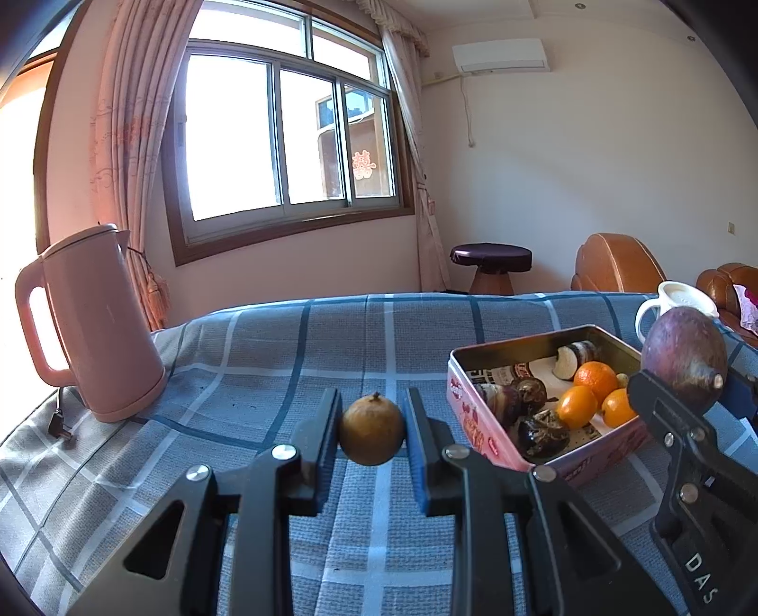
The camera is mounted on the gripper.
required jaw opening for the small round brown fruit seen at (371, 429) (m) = 0.026
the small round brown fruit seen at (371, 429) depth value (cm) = 9.7
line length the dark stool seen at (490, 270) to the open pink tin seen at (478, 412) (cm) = 186.4
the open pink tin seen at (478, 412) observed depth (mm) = 192
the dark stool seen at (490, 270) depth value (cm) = 184.7
